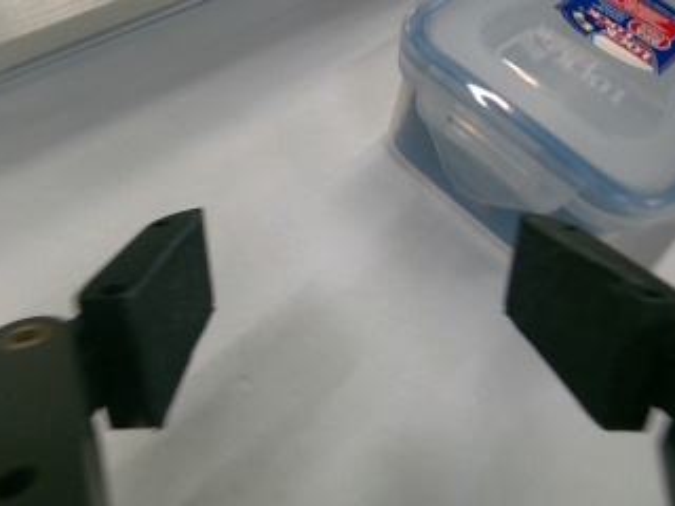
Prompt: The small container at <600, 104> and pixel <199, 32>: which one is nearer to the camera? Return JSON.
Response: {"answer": "small container at <600, 104>"}

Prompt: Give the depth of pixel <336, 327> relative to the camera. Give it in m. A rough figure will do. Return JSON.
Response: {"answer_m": 0.14}

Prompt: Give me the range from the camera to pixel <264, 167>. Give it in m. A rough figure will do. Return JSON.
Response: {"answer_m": 0.16}

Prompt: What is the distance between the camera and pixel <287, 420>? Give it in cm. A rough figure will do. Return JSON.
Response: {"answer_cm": 13}

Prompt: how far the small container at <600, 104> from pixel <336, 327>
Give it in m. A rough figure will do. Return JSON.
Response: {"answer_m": 0.10}

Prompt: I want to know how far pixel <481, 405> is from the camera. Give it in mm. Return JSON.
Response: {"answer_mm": 134}

